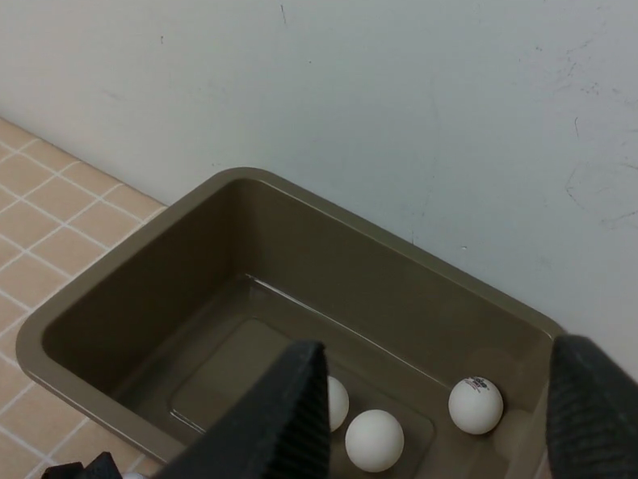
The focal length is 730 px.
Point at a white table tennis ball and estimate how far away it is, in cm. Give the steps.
Position in the image: (474, 403)
Edges: (455, 385), (495, 425)
Apparent span = √((495 − 455)² + (425 − 385)²) = 57 px
Physical span ≈ 4.0 cm
Depth = focal length × physical span ÷ apparent span = 730 × 4.0 ÷ 57 = 51.2 cm
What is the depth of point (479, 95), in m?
0.461
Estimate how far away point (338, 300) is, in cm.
58.6
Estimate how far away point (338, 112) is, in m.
0.518
